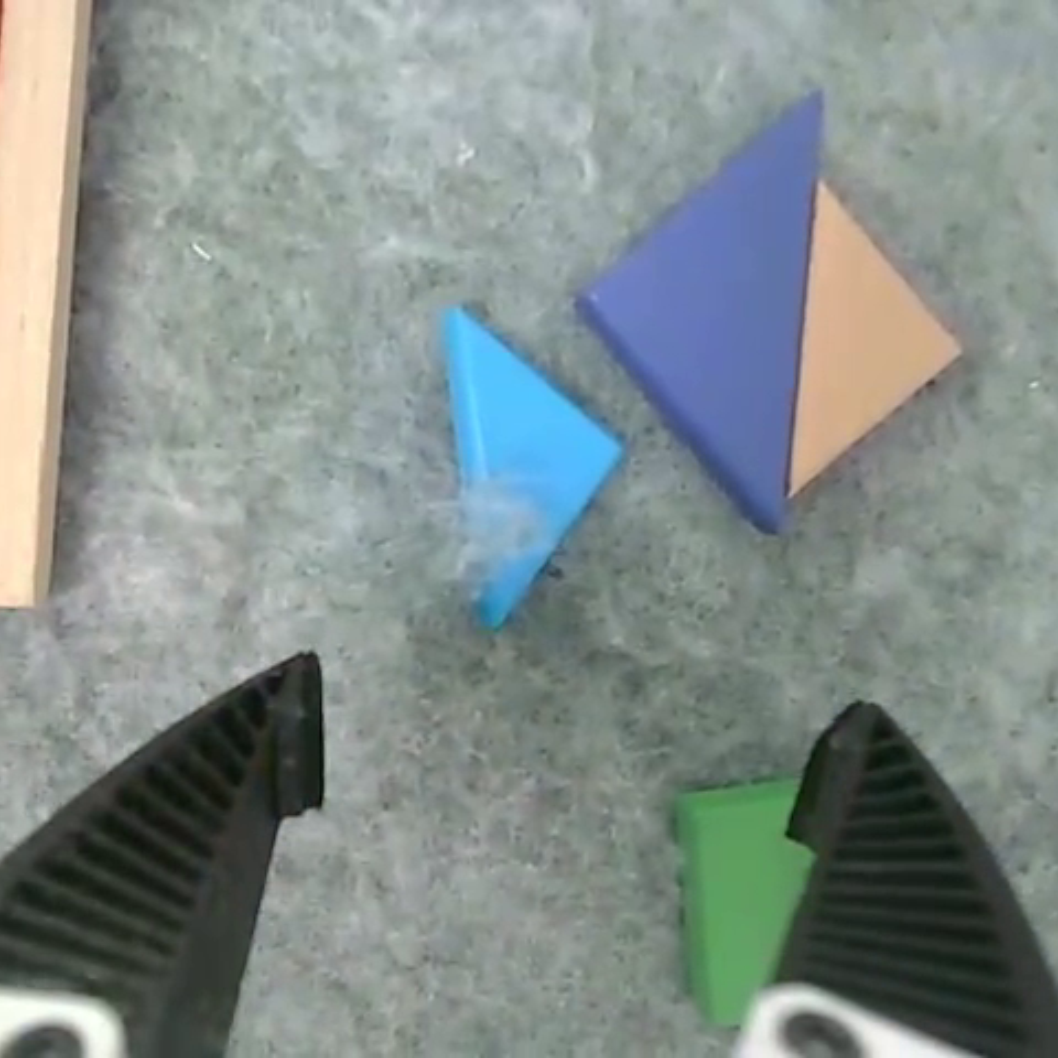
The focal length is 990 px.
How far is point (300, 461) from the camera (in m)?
0.152
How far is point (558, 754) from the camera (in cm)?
15.8
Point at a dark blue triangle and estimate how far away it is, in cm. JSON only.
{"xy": [724, 331], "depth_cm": 14.9}
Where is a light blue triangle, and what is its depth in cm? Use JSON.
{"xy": [523, 461], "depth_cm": 14.6}
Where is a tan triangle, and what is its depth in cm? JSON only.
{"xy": [856, 340], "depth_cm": 15.0}
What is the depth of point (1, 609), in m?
0.151
